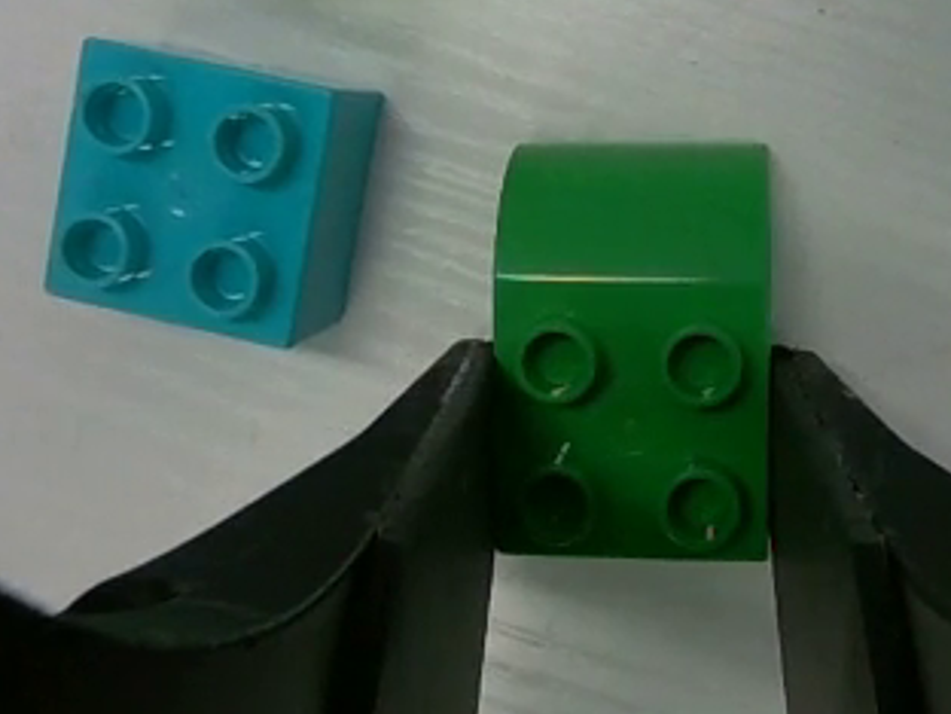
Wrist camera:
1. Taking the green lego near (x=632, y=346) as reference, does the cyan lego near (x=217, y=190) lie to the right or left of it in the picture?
Left.
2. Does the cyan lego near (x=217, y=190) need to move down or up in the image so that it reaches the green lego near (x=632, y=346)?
Down.
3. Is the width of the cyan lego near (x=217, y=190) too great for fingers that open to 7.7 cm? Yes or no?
No.
